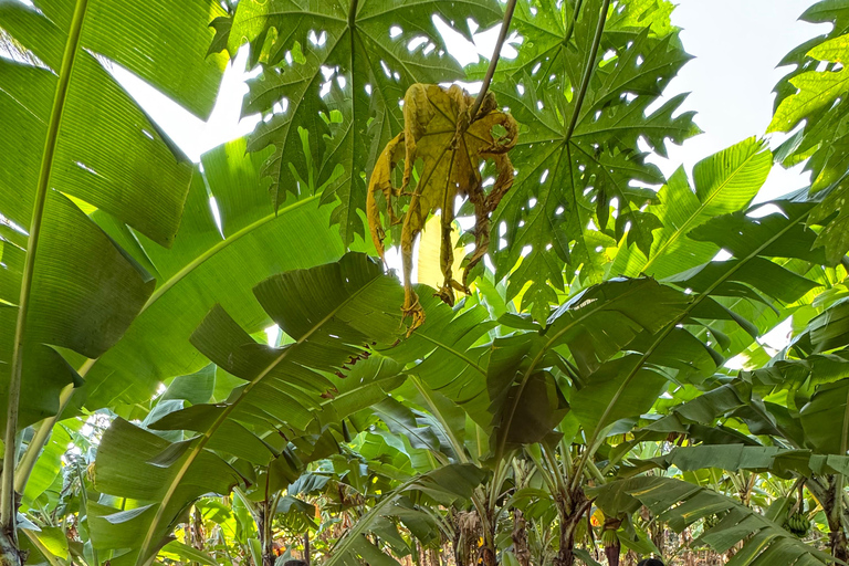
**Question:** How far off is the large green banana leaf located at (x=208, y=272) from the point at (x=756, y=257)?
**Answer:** 7.0 feet

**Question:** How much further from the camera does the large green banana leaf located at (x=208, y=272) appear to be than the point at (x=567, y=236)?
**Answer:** 3.1 feet

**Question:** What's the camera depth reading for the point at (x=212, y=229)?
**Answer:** 10.1 feet

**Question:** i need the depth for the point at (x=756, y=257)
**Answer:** 9.4 feet

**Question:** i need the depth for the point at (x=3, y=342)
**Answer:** 8.2 feet

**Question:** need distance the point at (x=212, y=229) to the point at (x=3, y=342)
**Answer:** 2.9 feet

